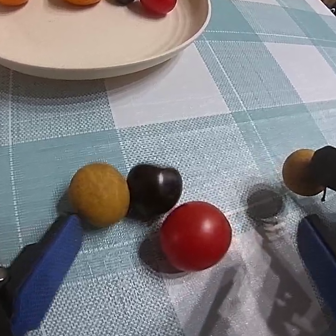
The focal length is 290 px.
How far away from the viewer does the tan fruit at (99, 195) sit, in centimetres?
Around 11.2 cm.
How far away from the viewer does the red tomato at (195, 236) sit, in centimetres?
Around 11.0 cm.
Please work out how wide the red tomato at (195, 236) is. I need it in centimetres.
It measures about 3.1 cm.
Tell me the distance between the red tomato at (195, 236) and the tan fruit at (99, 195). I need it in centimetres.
About 4.3 cm.
